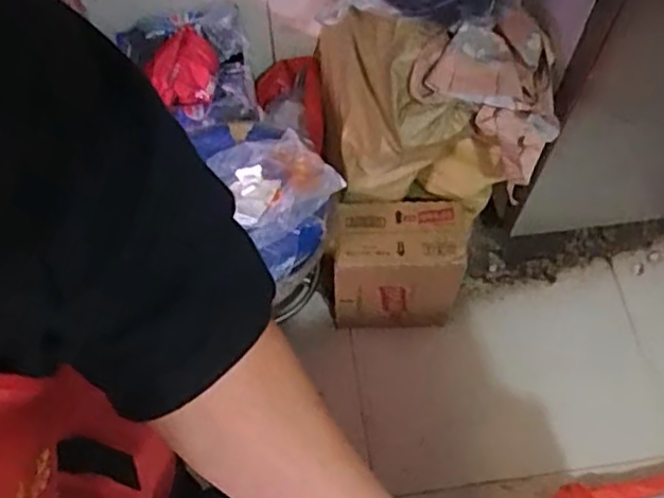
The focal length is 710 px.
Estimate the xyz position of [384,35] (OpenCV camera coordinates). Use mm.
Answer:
(79, -320, 1059)

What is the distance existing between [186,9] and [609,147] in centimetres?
87.5

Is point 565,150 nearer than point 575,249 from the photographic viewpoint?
Yes

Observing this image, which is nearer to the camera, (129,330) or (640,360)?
(129,330)

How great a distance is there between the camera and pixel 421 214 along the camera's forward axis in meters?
1.28

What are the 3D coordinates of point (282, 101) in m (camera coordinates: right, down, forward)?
(-0.100, -0.300, 1.437)

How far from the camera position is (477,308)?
1.52 metres

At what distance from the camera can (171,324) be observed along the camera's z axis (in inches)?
14.19

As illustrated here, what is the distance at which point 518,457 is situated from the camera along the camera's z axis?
54.95 inches

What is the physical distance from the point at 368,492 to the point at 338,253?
2.706 feet

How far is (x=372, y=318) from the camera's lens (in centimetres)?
147.1

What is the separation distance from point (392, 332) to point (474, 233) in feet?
0.97

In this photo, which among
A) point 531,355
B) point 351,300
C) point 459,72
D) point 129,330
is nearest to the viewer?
point 129,330

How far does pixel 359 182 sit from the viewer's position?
4.041 feet

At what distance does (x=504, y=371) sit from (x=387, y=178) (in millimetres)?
545

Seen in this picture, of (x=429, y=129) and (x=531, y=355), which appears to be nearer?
(x=429, y=129)

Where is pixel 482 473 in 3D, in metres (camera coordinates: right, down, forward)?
(0.294, 0.440, 1.387)

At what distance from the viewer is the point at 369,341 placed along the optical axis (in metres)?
1.51

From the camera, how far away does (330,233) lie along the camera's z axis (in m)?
1.27

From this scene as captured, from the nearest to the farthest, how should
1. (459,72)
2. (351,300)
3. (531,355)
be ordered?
(459,72)
(351,300)
(531,355)

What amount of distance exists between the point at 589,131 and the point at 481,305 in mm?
420

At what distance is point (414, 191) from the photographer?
1316 millimetres

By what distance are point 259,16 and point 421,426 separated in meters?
0.90
